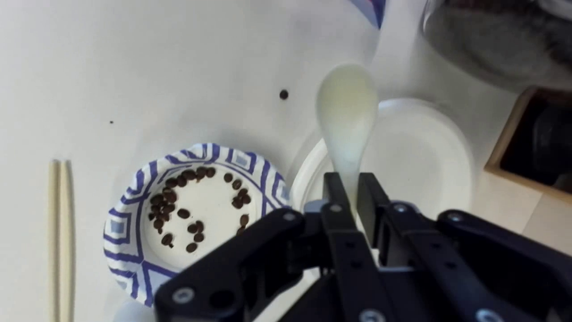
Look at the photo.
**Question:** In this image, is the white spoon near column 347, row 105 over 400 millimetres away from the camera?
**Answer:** no

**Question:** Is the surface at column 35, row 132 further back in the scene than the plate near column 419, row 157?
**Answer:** no

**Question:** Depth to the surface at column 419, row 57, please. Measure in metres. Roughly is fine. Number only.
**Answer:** 0.32

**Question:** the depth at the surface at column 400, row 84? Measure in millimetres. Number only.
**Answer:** 326

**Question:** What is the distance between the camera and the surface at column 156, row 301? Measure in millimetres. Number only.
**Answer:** 80

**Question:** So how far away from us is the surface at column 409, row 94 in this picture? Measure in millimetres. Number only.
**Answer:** 332

